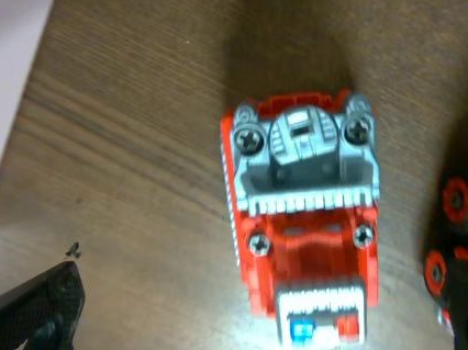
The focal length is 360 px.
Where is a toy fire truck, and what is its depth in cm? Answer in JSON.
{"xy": [299, 157], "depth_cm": 12.9}
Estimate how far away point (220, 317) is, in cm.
21.8
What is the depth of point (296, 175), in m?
0.133
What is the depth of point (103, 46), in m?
0.181
